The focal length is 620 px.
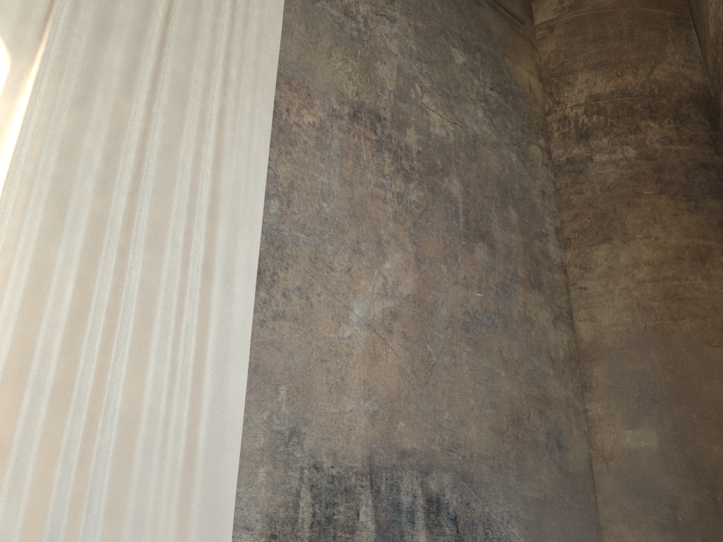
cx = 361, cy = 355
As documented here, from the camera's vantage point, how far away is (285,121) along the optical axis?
5233 millimetres

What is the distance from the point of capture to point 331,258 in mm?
5047

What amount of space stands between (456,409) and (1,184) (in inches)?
146

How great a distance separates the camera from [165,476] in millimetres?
3527

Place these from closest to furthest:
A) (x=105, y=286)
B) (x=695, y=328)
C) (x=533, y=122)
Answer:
(x=105, y=286), (x=695, y=328), (x=533, y=122)

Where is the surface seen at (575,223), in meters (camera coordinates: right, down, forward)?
(2.55, -1.57, 7.39)

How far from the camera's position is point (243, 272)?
170 inches

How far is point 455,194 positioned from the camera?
6371mm

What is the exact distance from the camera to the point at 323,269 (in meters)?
4.96

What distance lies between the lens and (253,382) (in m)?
4.24

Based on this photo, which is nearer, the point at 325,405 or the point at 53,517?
the point at 53,517

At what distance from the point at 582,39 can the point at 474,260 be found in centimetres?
441

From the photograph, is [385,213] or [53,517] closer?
[53,517]

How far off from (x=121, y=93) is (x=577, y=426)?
199 inches

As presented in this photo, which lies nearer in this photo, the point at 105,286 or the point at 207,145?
the point at 105,286

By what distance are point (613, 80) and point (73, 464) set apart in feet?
26.0

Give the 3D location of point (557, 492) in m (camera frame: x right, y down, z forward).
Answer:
(1.84, 1.30, 5.83)

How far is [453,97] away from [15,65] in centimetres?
458

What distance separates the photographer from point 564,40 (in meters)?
8.50

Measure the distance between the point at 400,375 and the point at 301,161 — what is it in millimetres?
1969

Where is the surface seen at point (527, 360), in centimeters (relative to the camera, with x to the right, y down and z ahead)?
(166, 6, 620)

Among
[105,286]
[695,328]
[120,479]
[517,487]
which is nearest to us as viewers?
[120,479]

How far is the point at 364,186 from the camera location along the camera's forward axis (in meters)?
5.57
